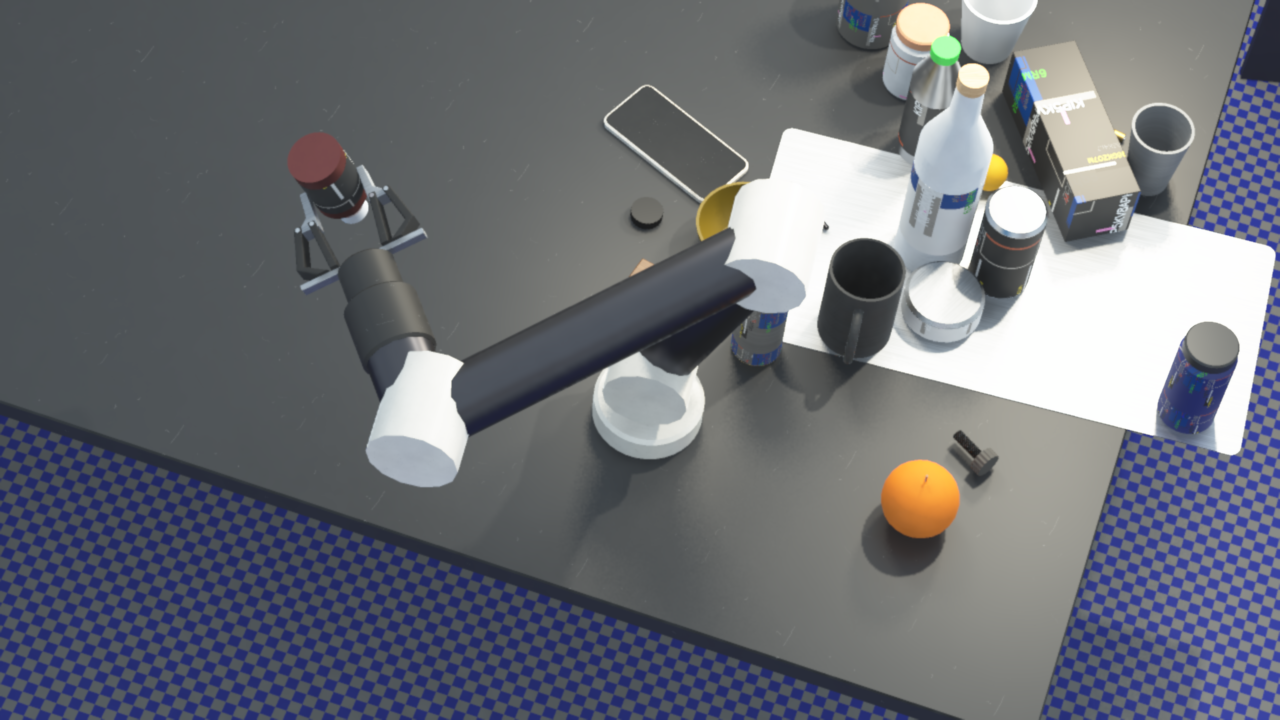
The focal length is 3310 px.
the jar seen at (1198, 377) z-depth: 10.9 ft.
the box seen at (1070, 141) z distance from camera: 11.6 ft.
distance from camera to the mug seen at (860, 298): 11.0 ft.
